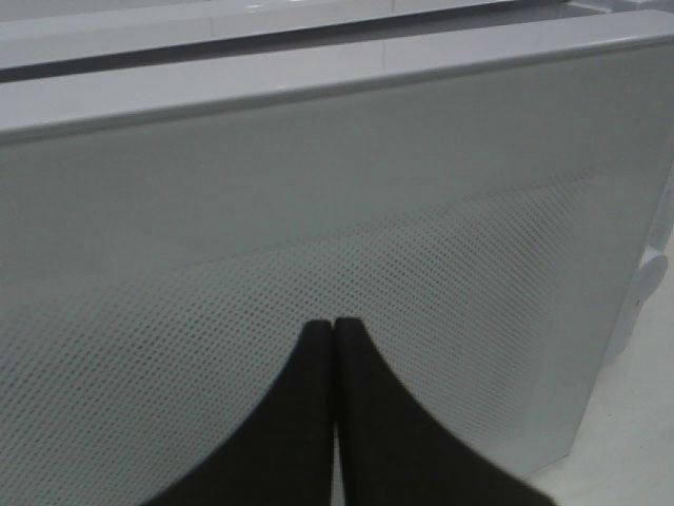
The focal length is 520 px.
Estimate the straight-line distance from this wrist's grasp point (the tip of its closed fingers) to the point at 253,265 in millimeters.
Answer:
49

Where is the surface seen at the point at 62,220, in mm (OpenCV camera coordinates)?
(-68, -2, 130)

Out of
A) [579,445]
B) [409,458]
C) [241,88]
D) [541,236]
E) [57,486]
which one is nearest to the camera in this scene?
[409,458]

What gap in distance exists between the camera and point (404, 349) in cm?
20.2

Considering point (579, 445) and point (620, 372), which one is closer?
point (579, 445)

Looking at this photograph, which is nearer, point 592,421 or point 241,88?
point 241,88

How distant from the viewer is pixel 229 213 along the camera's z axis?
0.146 meters

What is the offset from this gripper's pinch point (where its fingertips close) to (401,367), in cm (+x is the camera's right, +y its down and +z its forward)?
(2.6, 2.2, 8.5)

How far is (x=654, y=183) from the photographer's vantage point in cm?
21.1

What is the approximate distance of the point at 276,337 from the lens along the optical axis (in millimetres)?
173

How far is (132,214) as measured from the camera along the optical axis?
0.136 m

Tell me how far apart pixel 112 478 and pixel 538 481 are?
0.778 ft

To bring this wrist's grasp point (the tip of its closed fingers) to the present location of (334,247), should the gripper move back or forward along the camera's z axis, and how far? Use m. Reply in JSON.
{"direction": "forward", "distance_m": 0.044}

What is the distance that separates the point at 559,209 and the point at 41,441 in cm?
19.1

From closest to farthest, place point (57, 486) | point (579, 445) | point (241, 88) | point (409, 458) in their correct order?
point (409, 458) < point (241, 88) < point (57, 486) < point (579, 445)

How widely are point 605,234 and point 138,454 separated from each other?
0.195 metres

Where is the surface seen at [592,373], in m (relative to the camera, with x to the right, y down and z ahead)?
(0.132, 0.074, 0.270)

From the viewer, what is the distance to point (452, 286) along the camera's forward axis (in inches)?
7.67

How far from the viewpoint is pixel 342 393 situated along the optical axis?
0.299 ft

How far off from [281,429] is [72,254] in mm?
87

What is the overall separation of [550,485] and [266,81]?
282 mm

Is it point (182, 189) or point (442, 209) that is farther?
point (442, 209)

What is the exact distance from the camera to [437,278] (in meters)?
0.190

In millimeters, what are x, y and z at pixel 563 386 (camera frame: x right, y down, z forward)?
(116, 79, 265)

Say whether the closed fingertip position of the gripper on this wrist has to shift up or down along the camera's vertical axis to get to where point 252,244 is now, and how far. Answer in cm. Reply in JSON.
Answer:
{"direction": "up", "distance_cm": 2.8}

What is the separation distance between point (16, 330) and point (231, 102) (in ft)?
0.271

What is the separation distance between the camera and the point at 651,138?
7.72 inches
